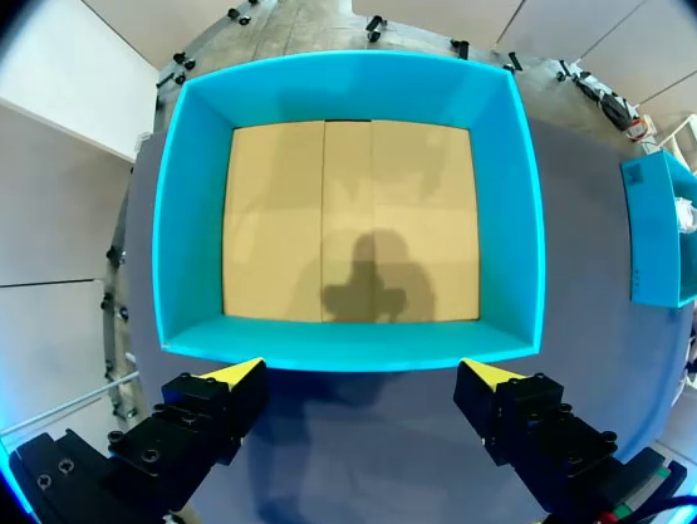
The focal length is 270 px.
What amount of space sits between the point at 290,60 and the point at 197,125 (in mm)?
137

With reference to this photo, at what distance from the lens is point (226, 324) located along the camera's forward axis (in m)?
0.30

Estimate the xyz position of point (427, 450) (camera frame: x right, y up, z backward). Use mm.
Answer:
(122, -303, -335)

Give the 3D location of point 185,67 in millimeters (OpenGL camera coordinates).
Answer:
(-1125, 1298, -1167)

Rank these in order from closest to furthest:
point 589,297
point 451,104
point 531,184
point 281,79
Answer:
point 531,184, point 281,79, point 451,104, point 589,297

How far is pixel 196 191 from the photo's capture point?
0.28 meters

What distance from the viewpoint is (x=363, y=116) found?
1.078ft

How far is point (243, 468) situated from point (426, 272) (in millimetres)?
472

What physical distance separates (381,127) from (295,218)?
0.566 ft

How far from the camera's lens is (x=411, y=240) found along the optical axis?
33.5 cm

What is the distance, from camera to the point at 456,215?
332 mm

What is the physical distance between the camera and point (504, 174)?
0.25 metres

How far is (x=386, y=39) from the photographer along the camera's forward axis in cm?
113.9

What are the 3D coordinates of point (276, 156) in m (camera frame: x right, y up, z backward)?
(-0.101, 0.147, -0.343)

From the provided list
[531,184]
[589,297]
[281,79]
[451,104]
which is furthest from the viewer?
[589,297]

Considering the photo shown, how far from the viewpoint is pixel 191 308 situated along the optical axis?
0.887 ft

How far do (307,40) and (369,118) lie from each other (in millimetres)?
1418

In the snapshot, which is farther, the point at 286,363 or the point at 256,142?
the point at 256,142

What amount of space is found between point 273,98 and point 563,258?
0.49 metres

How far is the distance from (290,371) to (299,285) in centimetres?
12.3

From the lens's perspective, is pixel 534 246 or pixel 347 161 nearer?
pixel 534 246

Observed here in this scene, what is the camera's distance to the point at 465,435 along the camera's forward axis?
0.33 metres
